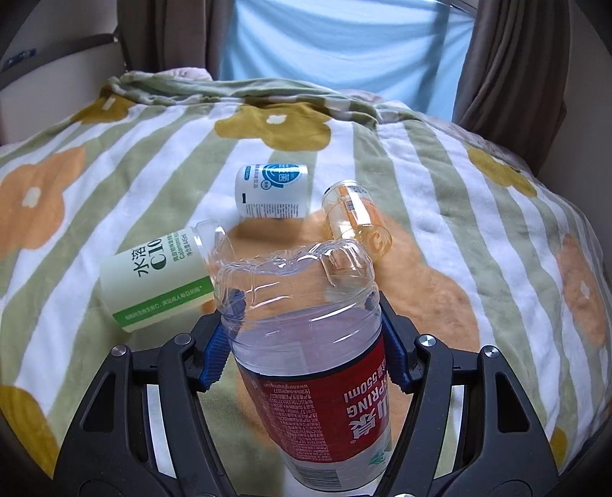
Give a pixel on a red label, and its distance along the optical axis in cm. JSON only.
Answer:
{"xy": [322, 408], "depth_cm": 6.7}

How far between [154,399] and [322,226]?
0.797 feet

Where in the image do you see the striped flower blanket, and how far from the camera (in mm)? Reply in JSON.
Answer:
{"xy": [421, 172], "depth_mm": 374}

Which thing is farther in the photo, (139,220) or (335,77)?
(335,77)

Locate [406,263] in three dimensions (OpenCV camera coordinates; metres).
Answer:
(0.109, 0.032, 0.237)

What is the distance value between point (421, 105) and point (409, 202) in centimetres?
89.3

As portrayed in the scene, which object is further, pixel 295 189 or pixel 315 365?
pixel 295 189

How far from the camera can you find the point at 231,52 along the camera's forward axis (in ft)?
2.603

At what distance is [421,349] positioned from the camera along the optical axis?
2.75 inches

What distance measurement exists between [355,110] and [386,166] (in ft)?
0.717

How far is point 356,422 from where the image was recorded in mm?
70

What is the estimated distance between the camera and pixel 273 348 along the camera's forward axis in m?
0.071

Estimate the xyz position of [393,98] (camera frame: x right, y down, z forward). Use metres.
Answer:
(0.402, -0.618, 0.897)

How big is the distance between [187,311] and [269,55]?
106.0 cm

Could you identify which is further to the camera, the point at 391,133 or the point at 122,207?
the point at 391,133

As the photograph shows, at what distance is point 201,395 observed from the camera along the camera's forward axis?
0.128 m

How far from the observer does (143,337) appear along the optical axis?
0.148m

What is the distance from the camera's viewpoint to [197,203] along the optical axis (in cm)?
27.8

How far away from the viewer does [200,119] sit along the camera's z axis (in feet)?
1.443
